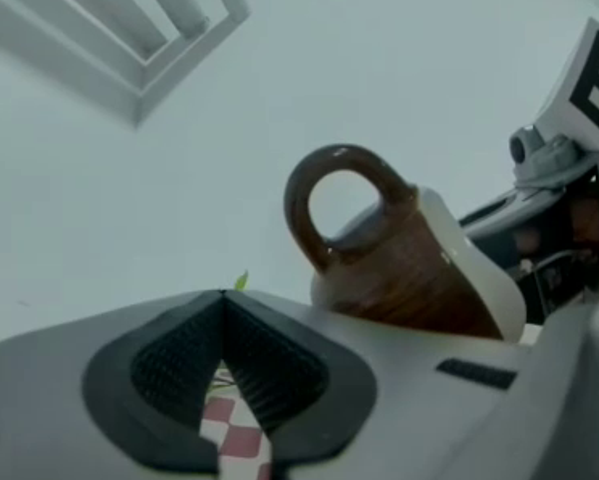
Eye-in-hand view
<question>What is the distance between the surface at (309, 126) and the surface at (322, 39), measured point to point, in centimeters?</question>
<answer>As the crow flies, the surface at (309, 126) to the surface at (322, 39) is 29.6 cm.</answer>
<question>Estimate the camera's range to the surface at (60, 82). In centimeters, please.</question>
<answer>Measured from the camera, the surface at (60, 82) is 33.7 cm away.</answer>
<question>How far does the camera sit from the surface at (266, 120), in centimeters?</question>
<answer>Along the camera's viewing axis, the surface at (266, 120) is 64.8 cm out.</answer>
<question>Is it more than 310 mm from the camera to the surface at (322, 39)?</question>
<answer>yes</answer>
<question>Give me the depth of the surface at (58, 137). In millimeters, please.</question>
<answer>From where the picture was taken, the surface at (58, 137) is about 380 mm away.</answer>
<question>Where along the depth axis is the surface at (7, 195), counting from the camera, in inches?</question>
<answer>The estimated depth of the surface at (7, 195) from the camera is 11.0 in.</answer>
